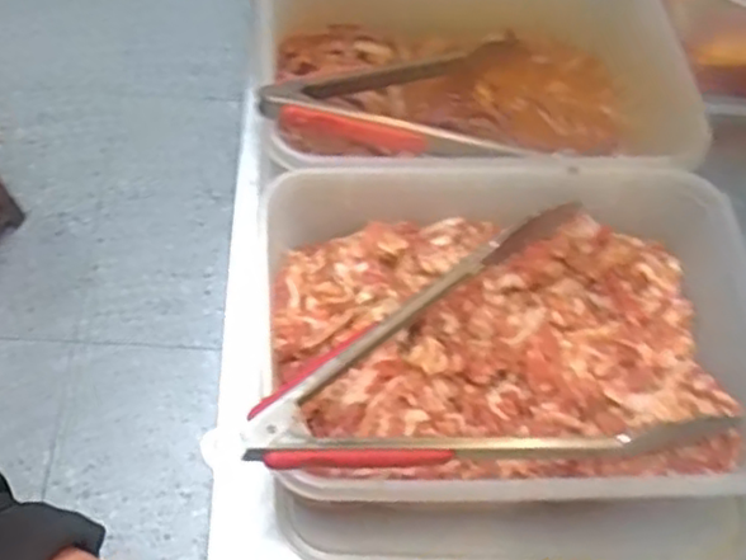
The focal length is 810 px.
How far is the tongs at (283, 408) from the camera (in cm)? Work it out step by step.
Endpoints: (245, 442), (741, 417)
Physical size ≈ 28.5 cm
Apparent size = sqrt((741 - 245)^2 + (442 - 417)^2) = 497 px
Distance = focal length * physical size / apparent size = 810 * 28.5 / 497 = 46.4 cm
